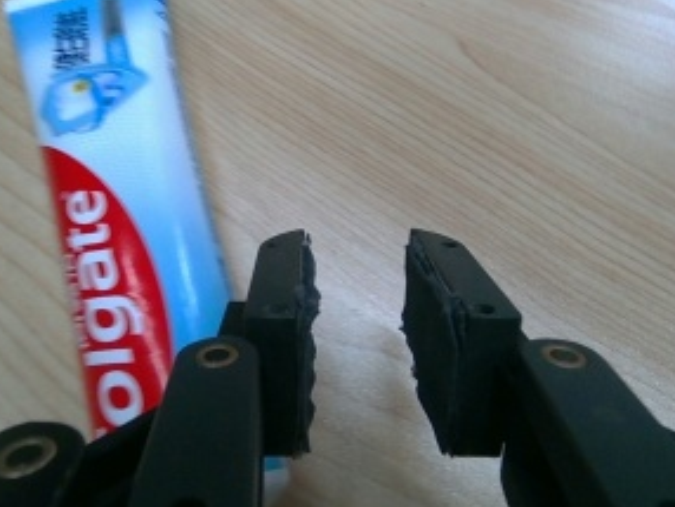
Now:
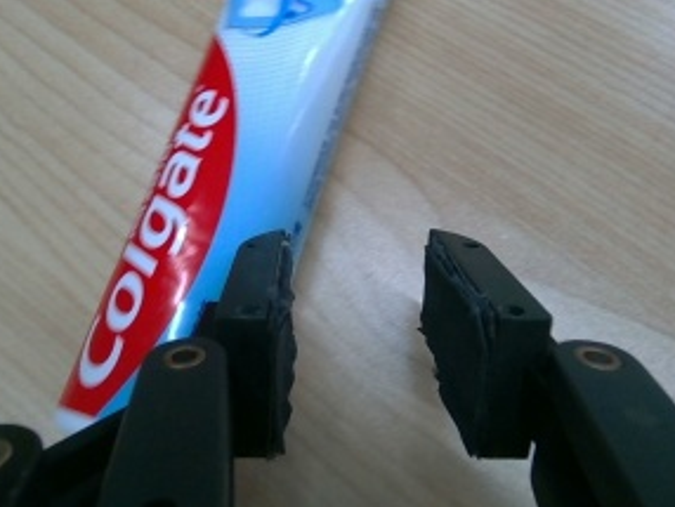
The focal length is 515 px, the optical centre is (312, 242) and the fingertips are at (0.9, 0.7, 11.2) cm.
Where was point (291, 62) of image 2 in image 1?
[138, 138]
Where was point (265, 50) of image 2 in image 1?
[107, 138]
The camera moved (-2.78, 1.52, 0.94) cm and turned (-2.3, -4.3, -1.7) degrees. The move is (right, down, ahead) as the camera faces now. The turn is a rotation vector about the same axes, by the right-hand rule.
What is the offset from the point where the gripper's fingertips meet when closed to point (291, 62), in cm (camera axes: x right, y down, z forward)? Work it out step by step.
Same point in image 1: (138, 138)
Lens distortion: small
Corrected for the turn = (138, 138) rotated by (2.3, 4.3, 1.7) degrees = (182, 114)
Shift in x = 182 - 291 = -109 px
Pixels from centre = 182 - 312 = -130 px
Depth = (focal length * move right - pixels from centre * move ahead) / shift = (515 * (-2.78) - (-130) * 0.94) / (-109) = (-1431.7 - (-122.2)) / (-109) = -1309.5 / (-109) = 12.0 cm
Right of the camera = (x - centre x) * depth / focal length = (291 - 312) * 12.0 / 515 = -0.5 cm
Down from the camera = (y - centre y) * depth / focal length = (62 - 242) * 12.0 / 515 = -4.2 cm
From the fingertips = (right, down, depth) - fingertips = (-0.5, -4.2, 12.0) - (0.9, 0.7, 11.2) = (-1.4, -4.9, 0.8) cm
Between the fingers? no
